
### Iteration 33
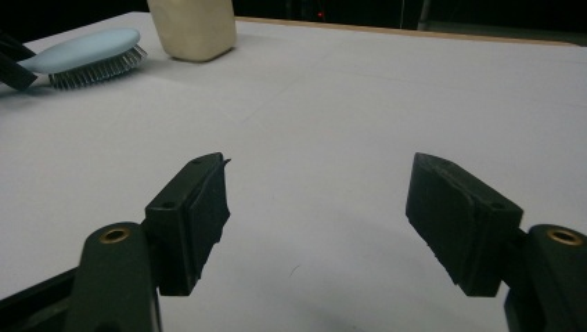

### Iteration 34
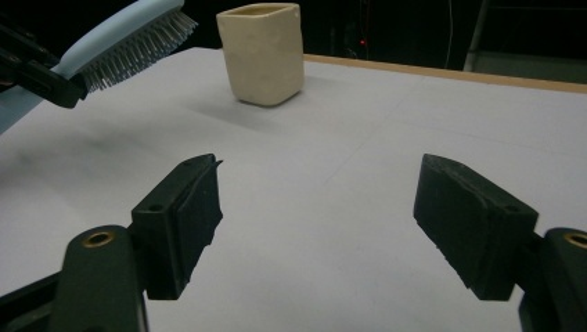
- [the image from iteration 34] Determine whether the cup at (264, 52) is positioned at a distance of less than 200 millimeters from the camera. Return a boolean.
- false
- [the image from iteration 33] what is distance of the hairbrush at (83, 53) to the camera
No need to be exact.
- 326 millimeters
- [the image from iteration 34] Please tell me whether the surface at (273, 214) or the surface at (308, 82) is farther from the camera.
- the surface at (308, 82)
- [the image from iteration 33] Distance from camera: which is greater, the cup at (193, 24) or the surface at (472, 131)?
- the cup at (193, 24)
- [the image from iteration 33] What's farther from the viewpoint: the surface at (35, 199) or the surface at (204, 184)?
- the surface at (35, 199)
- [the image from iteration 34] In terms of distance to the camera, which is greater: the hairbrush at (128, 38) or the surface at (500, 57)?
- the surface at (500, 57)
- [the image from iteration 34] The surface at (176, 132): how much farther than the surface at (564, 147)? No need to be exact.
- 83 millimeters
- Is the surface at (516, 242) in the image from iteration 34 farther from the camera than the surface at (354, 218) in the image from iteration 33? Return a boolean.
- false
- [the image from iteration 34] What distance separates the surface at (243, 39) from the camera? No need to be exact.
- 335 millimeters
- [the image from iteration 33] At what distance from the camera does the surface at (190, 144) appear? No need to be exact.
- 237 millimeters
